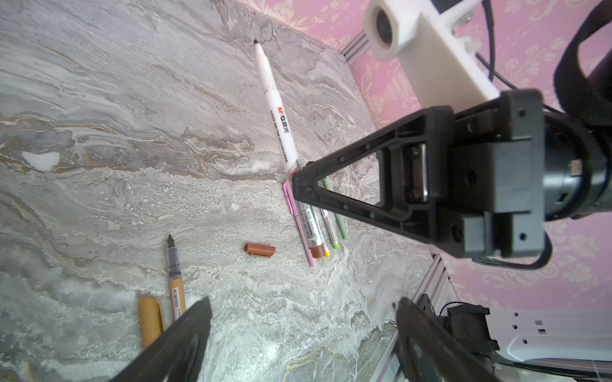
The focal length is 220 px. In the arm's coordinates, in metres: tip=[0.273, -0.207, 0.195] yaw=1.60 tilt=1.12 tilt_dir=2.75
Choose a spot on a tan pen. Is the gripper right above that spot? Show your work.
Tan pen: pixel (175, 279)
Going straight down, the gripper lands at: (183, 313)
Gap right in the picture: about -0.016 m
Gap up in the picture: about 0.027 m
Picture right, in the arm's axes = (cos(yaw), sin(yaw)) = (cos(1.60), sin(1.60)) = (-0.029, 1.000)
Picture up, in the arm's axes = (-sin(yaw), cos(yaw)) = (-1.000, -0.029)
Move = gap right * picture right + gap up * picture up = -0.016 * (-0.029, 1.000) + 0.027 * (-1.000, -0.029) = (-0.027, -0.017) m
New position = tip + move = (0.273, -0.207) + (-0.027, -0.017) = (0.246, -0.224) m
Distance to move = sqrt((-0.027)^2 + (-0.017)^2) = 0.032 m
Lined up (within 0.02 m)? 0.032 >= 0.02, so no
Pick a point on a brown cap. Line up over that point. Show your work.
Brown cap: pixel (256, 250)
Going straight down, the gripper lands at: (183, 313)
Gap right in the picture: about 0.069 m
Gap up in the picture: about 0.068 m
Picture right, in the arm's axes = (cos(yaw), sin(yaw)) = (cos(1.60), sin(1.60)) = (-0.029, 1.000)
Picture up, in the arm's axes = (-sin(yaw), cos(yaw)) = (-1.000, -0.029)
Move = gap right * picture right + gap up * picture up = 0.069 * (-0.029, 1.000) + 0.068 * (-1.000, -0.029) = (-0.070, 0.067) m
New position = tip + move = (0.273, -0.207) + (-0.070, 0.067) = (0.203, -0.140) m
Distance to move = sqrt((-0.070)^2 + 0.067^2) = 0.097 m
Lined up already (within 0.02 m)? 0.097 >= 0.02, so no
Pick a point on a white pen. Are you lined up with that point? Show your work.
White pen: pixel (277, 109)
Going straight down, the gripper lands at: (183, 313)
Gap right in the picture: about -0.018 m (measured parallel to the ground, though from here the point appears right of the landing spot)
Gap up in the picture: about 0.104 m
Picture right, in the arm's axes = (cos(yaw), sin(yaw)) = (cos(1.60), sin(1.60)) = (-0.029, 1.000)
Picture up, in the arm's axes = (-sin(yaw), cos(yaw)) = (-1.000, -0.029)
Move = gap right * picture right + gap up * picture up = -0.018 * (-0.029, 1.000) + 0.104 * (-1.000, -0.029) = (-0.103, -0.021) m
New position = tip + move = (0.273, -0.207) + (-0.103, -0.021) = (0.170, -0.228) m
Distance to move = sqrt((-0.103)^2 + (-0.021)^2) = 0.105 m
Lined up (within 0.02 m)? 0.105 >= 0.02, so no
